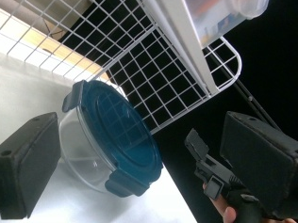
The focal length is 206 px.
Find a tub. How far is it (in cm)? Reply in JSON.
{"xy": [108, 137], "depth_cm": 21.1}
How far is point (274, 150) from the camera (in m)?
0.068
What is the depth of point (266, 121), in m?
1.050
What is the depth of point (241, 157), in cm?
8.5
